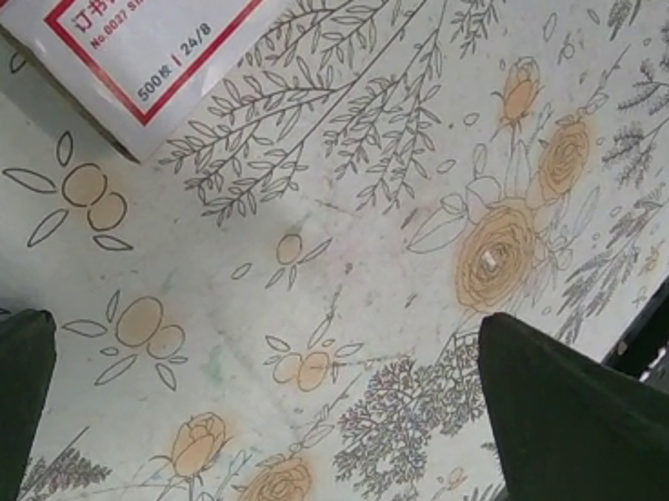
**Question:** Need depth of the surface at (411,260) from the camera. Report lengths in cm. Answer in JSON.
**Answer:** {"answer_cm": 22}

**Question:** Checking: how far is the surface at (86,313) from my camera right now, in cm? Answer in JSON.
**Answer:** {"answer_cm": 15}

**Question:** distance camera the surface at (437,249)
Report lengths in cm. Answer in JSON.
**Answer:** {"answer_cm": 22}

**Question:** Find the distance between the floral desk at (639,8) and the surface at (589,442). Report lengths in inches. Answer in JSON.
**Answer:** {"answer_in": 8}

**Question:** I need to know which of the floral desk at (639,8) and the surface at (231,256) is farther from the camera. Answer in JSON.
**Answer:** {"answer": "floral desk at (639,8)"}

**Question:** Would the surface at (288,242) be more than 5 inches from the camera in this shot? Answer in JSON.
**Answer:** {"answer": true}

